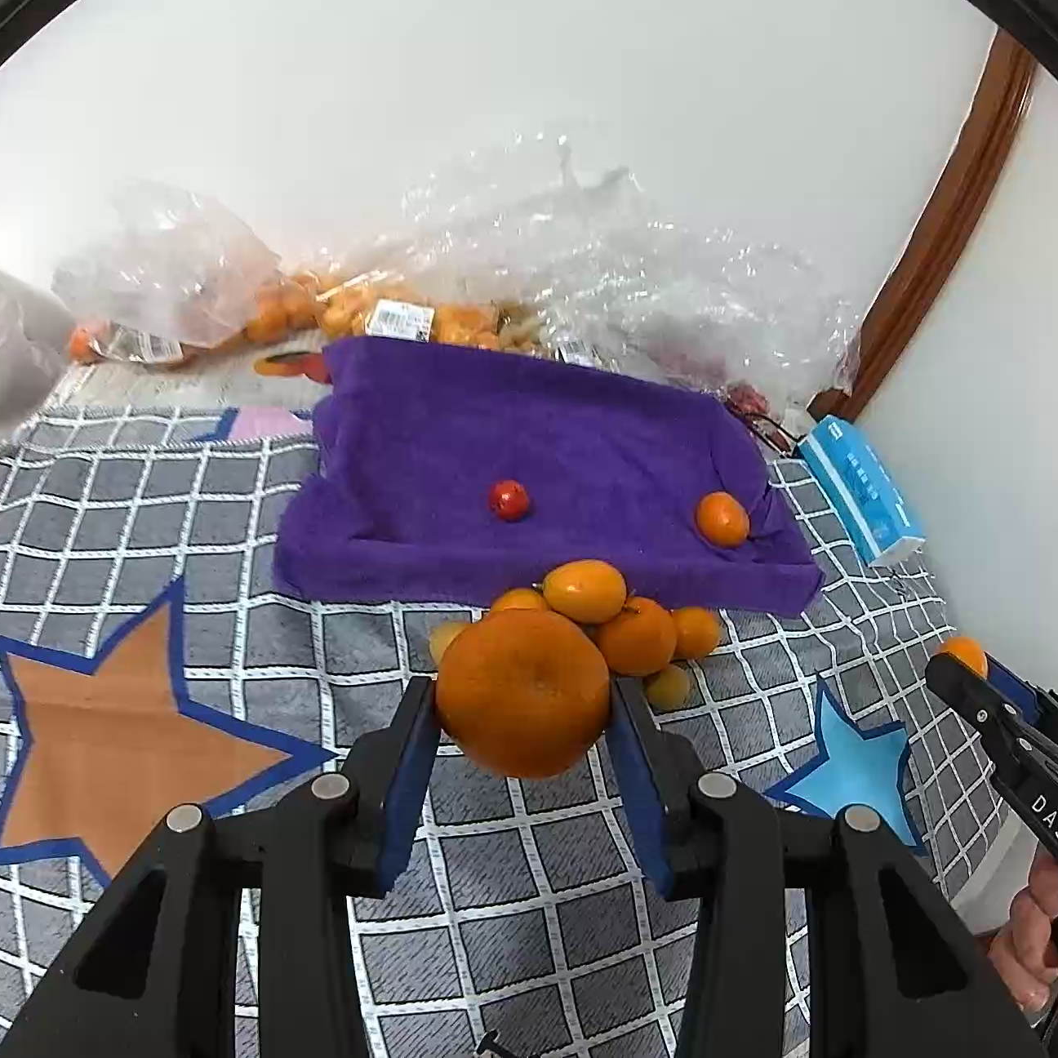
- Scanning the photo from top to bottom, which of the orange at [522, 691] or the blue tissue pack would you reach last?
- The orange
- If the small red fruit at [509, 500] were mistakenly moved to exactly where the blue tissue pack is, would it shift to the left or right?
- Right
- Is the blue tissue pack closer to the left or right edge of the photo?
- Right
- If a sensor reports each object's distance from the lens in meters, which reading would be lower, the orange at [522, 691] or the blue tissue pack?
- The orange
